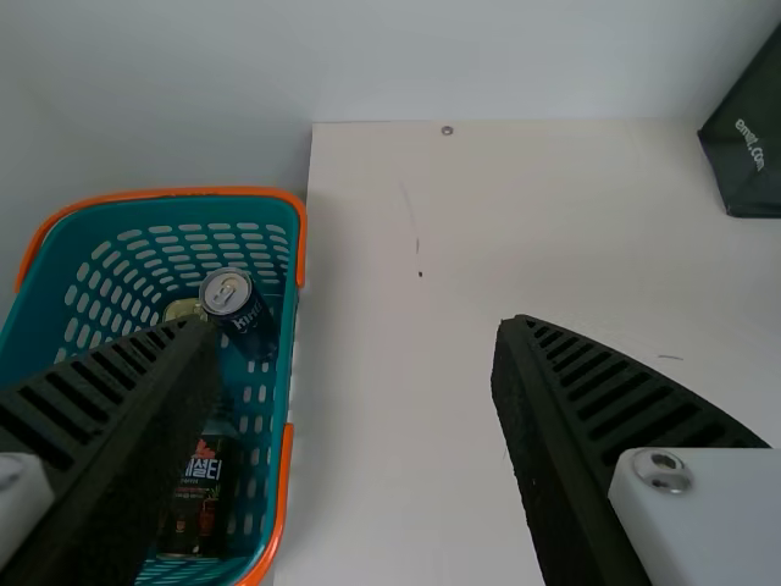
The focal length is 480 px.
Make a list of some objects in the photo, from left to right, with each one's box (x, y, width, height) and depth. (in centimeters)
teal plastic basket: [0, 187, 306, 399]; 52.8 cm
dark plastic bottle: [157, 397, 83, 161]; 46.5 cm
dark blue can: [199, 267, 80, 94]; 48.4 cm
black bag: [698, 27, 83, 190]; 50.9 cm

